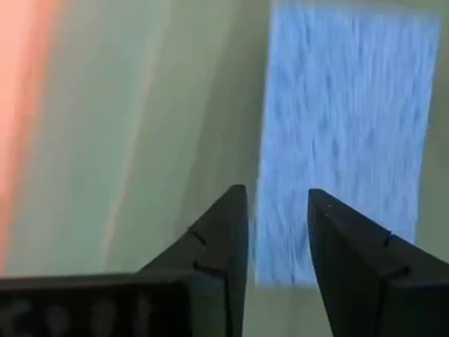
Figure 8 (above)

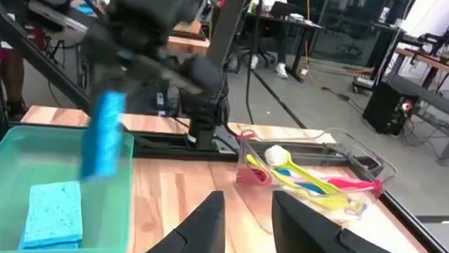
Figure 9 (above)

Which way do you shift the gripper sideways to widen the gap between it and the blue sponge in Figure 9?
right

